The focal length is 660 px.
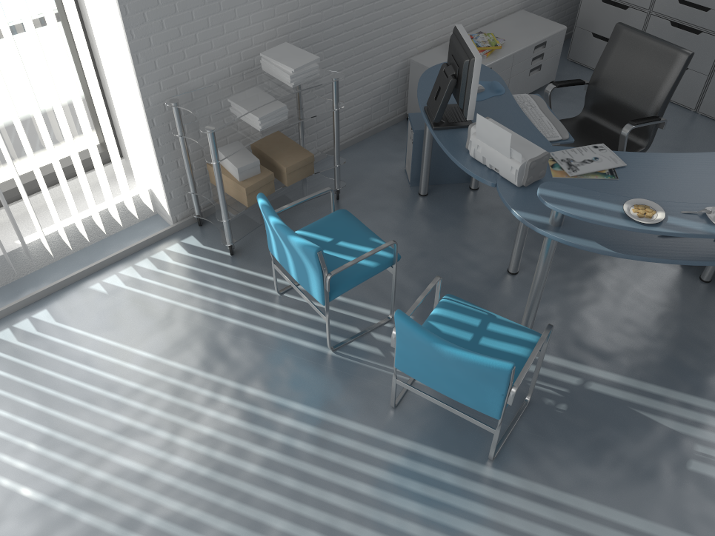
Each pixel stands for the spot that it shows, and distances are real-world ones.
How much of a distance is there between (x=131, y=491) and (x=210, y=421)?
44cm

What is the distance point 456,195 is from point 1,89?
258 centimetres

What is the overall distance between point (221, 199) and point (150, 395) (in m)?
1.08

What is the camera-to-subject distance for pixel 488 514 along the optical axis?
2666 millimetres

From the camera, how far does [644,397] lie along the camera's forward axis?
309 cm

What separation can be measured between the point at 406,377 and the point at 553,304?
94cm

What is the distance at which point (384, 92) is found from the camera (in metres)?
4.60

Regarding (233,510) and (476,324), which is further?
(476,324)

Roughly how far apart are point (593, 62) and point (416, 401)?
3660mm

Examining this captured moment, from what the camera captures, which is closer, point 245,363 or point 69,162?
point 245,363

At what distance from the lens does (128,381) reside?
10.3ft

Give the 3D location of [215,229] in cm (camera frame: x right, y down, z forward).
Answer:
(-85, -23, 395)

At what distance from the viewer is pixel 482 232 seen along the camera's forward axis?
3.94 meters

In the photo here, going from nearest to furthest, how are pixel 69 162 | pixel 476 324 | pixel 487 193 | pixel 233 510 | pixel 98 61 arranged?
pixel 233 510
pixel 476 324
pixel 98 61
pixel 69 162
pixel 487 193

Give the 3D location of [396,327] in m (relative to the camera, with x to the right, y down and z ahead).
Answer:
(0.15, 0.23, 2.56)

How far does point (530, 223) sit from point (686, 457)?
123 cm

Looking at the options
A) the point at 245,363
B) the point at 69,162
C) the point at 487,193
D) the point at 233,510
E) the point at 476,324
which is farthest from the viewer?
the point at 487,193

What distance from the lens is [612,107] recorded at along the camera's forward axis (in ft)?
13.0

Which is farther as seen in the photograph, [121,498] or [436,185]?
[436,185]

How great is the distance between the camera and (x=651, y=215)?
2.62m

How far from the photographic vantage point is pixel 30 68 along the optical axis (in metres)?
3.47

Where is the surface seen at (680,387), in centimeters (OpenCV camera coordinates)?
(153, 57, 313)

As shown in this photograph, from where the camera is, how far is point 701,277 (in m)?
3.65
